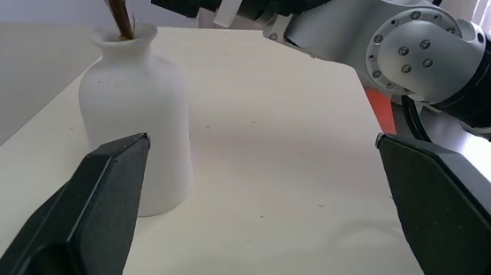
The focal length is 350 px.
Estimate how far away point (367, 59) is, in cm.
21.2
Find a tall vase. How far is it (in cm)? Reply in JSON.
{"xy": [133, 93], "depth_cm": 22.4}
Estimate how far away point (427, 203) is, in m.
0.079
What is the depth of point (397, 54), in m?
0.203
